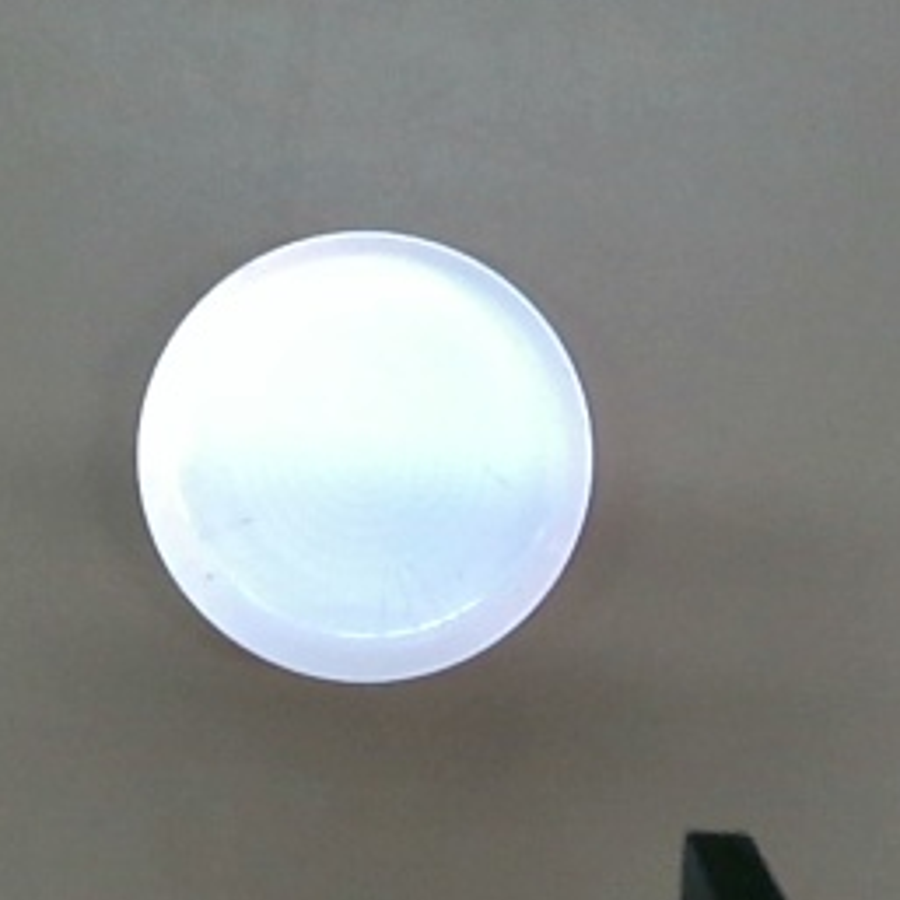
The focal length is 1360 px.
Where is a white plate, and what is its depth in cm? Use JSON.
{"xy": [365, 457], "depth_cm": 56.9}
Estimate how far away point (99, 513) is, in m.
0.578
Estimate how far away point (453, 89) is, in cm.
56.0
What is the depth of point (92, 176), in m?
0.566
